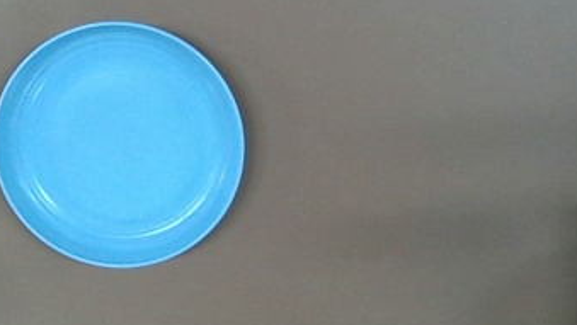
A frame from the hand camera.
How wide is the blue plate at (116, 123) from the gripper's point of view? In cm, please. A rough figure will do. Just the number.
Answer:
20
